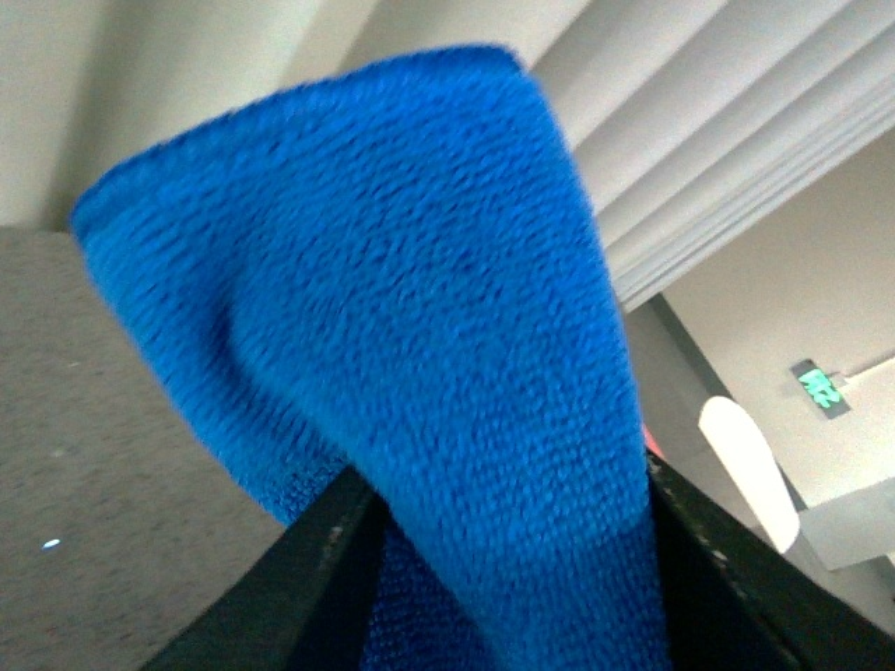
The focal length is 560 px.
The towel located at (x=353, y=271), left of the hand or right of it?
Left, that's it.

